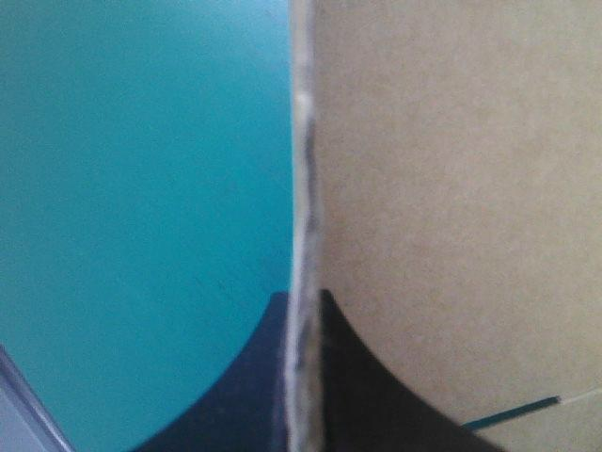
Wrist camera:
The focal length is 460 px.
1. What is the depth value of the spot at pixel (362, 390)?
73 millimeters
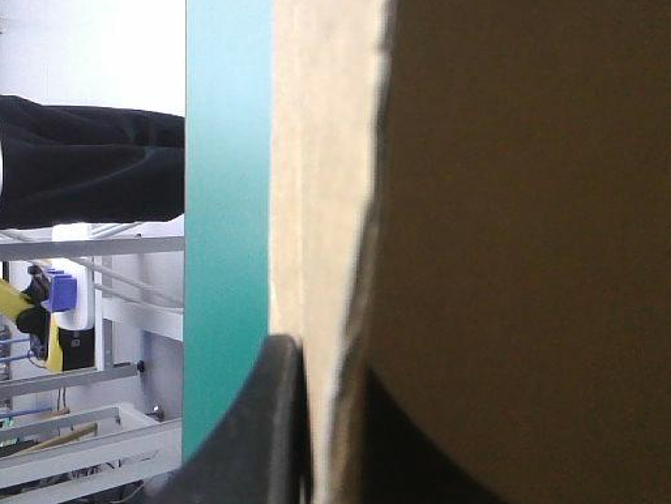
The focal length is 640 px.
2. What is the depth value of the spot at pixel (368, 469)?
76 millimeters
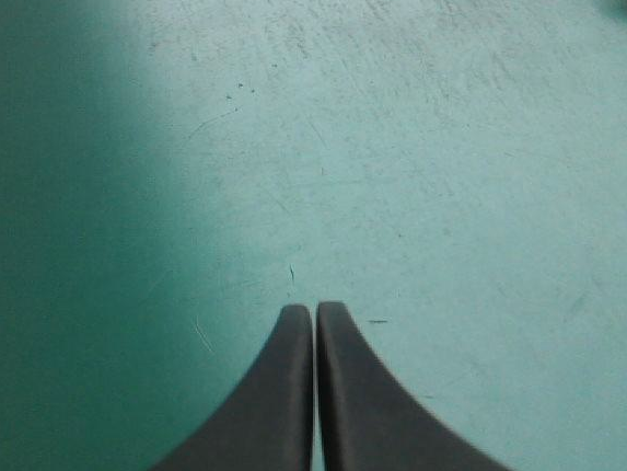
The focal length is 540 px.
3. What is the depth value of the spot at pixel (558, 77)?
361 millimeters
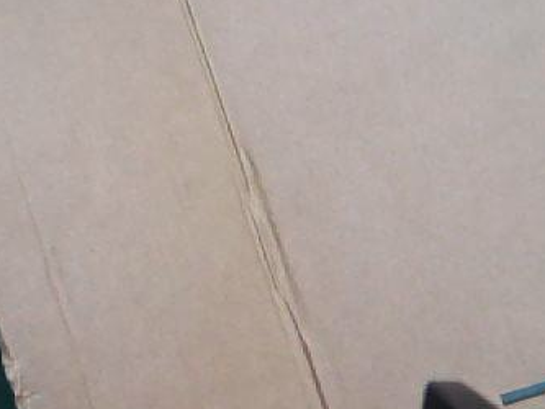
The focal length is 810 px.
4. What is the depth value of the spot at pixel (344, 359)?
285 millimeters
